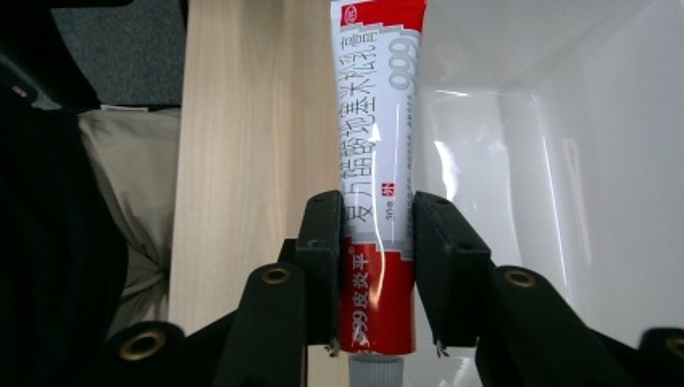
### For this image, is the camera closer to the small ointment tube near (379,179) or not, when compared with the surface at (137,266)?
Yep.

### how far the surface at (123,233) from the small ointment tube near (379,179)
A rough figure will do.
15 inches.

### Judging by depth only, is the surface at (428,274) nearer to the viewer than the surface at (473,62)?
Yep.

